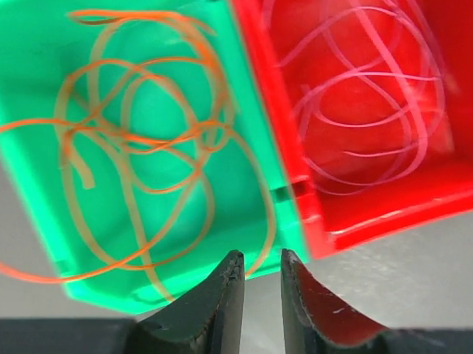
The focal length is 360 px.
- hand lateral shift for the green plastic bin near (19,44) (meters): 0.123 to the left
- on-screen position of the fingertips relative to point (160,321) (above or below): above
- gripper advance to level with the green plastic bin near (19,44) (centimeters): 9.9
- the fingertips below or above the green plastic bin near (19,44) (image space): below
